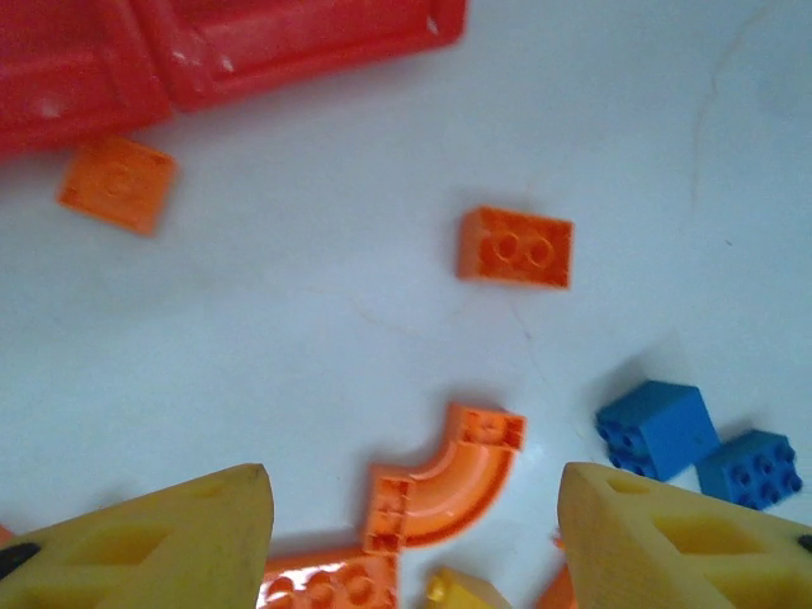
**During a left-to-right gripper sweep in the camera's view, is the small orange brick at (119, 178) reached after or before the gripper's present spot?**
before

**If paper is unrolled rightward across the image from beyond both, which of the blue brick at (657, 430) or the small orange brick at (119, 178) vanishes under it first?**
the small orange brick

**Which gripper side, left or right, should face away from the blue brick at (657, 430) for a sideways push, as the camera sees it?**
left

